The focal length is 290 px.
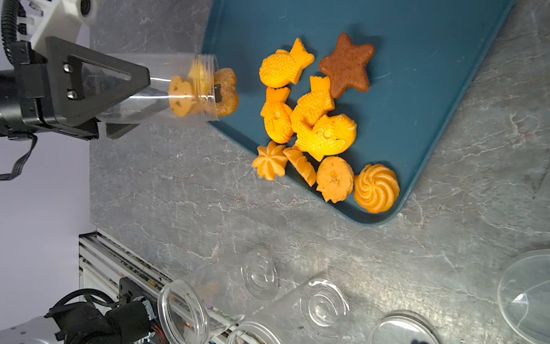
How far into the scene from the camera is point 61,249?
0.661m

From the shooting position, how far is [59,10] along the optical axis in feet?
0.879

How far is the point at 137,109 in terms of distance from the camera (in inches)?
10.64

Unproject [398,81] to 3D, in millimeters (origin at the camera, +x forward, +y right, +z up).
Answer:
(258, 108, 73)

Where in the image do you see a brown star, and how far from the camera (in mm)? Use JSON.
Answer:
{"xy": [347, 63], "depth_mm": 268}

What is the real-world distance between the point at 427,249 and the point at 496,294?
5.6 cm

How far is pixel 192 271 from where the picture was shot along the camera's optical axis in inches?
17.51

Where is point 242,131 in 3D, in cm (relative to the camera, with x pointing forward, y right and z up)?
(37.2, -4.1, 4.6)

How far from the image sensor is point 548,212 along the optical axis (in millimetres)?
199

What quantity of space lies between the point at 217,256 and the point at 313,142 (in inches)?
8.79

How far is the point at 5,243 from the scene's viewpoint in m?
0.587

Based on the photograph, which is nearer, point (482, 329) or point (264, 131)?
point (482, 329)

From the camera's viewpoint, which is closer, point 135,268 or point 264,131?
point 264,131

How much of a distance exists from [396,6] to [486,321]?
0.255 metres

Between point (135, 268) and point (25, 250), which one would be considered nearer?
point (135, 268)

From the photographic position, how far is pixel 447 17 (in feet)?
0.773

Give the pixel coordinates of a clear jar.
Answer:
(174, 86)

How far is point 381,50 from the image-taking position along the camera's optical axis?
267mm

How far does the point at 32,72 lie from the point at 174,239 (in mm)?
297
